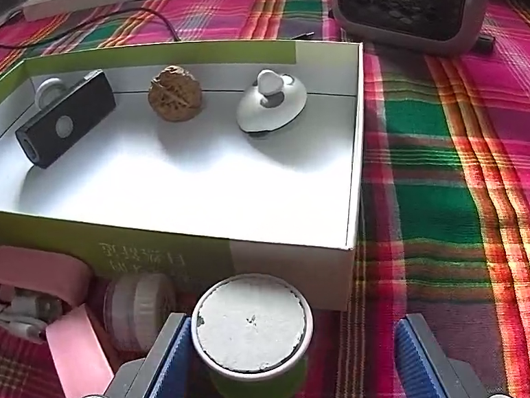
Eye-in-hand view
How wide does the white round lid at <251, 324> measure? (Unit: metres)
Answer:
approximately 0.033 m
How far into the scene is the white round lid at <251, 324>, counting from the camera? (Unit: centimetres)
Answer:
approximately 11.3 cm
